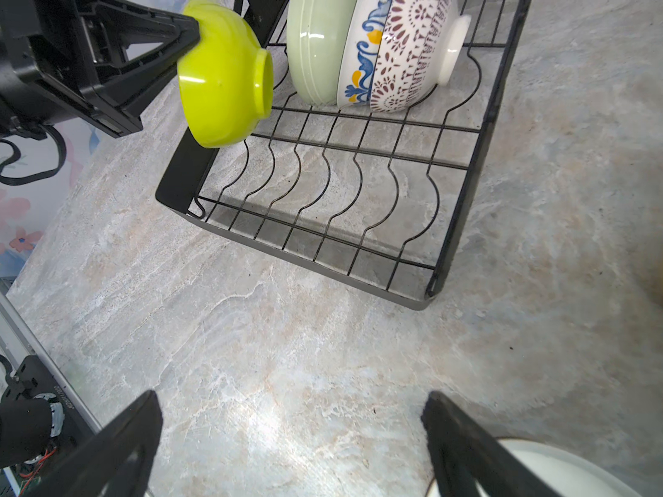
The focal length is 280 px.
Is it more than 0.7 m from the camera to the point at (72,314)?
nope

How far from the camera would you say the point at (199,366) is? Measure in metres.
around 0.295 m

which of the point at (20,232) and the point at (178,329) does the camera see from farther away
the point at (20,232)

